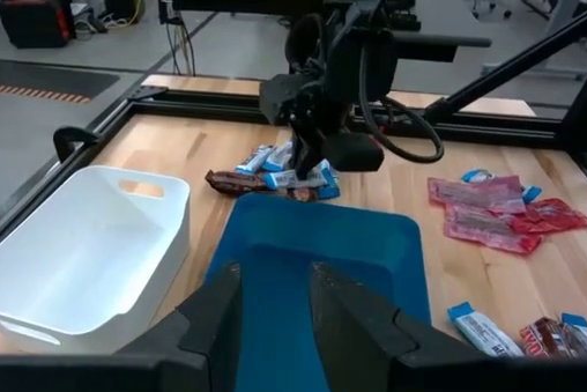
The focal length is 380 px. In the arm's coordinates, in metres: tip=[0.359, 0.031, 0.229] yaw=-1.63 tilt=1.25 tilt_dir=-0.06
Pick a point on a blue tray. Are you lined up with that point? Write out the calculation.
Blue tray: at (283, 235)
Going straight down, the gripper lands: below the image
Gap right in the image ~ 0.034 m
Gap up in the image ~ 0.237 m
Image right, in the arm's axes = (cos(yaw), sin(yaw)) = (cos(-1.63), sin(-1.63)) = (-0.059, -0.998)
Image up, in the arm's axes = (-sin(yaw), cos(yaw)) = (0.998, -0.059)
Move = gap right * image right + gap up * image up = 0.034 * (-0.059, -0.998) + 0.237 * (0.998, -0.059) = (0.235, -0.048) m
New position = tip + move = (0.359, 0.031) + (0.235, -0.048) = (0.594, -0.017) m
Distance to move = sqrt(0.235**2 + (-0.048)**2) = 0.240 m
Lined up (within 0.02 m)? 0.240 >= 0.02, so no
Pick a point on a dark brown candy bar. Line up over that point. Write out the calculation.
Dark brown candy bar: at (235, 184)
Going straight down, the gripper lands: below the image
Gap right in the image ~ -0.022 m
Gap up in the image ~ 0.338 m
Image right, in the arm's axes = (cos(yaw), sin(yaw)) = (cos(-1.63), sin(-1.63)) = (-0.059, -0.998)
Image up, in the arm's axes = (-sin(yaw), cos(yaw)) = (0.998, -0.059)
Move = gap right * image right + gap up * image up = -0.022 * (-0.059, -0.998) + 0.338 * (0.998, -0.059) = (0.339, 0.002) m
New position = tip + move = (0.359, 0.031) + (0.339, 0.002) = (0.698, 0.033) m
Distance to move = sqrt(0.339**2 + 0.002**2) = 0.339 m
Already lined up (within 0.02 m)? 0.339 >= 0.02, so no
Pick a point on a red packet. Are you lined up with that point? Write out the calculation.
Red packet: at (472, 223)
Going straight down, the gripper lands: below the image
Gap right in the image ~ 0.267 m
Gap up in the image ~ 0.272 m
Image right, in the arm's axes = (cos(yaw), sin(yaw)) = (cos(-1.63), sin(-1.63)) = (-0.059, -0.998)
Image up, in the arm's axes = (-sin(yaw), cos(yaw)) = (0.998, -0.059)
Move = gap right * image right + gap up * image up = 0.267 * (-0.059, -0.998) + 0.272 * (0.998, -0.059) = (0.256, -0.283) m
New position = tip + move = (0.359, 0.031) + (0.256, -0.283) = (0.615, -0.252) m
Distance to move = sqrt(0.256**2 + (-0.283)**2) = 0.382 m
Lined up (within 0.02 m)? 0.382 >= 0.02, so no
